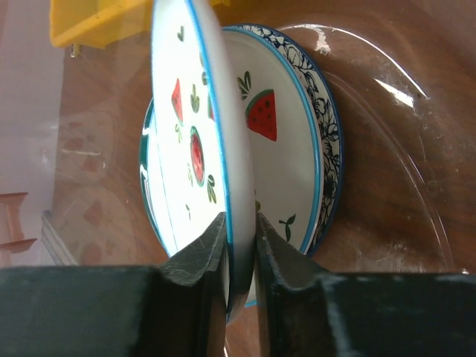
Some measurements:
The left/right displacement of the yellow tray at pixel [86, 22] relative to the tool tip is 0.176 m left.
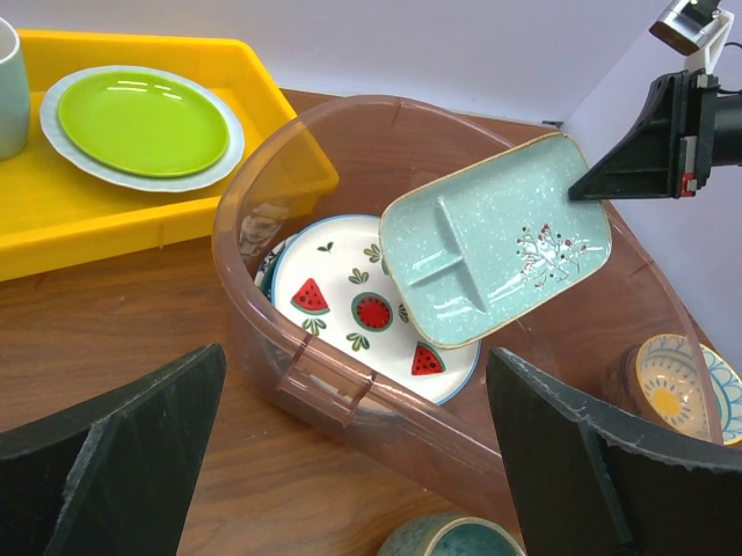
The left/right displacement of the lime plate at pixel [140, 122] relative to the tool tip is 0.227 m left.
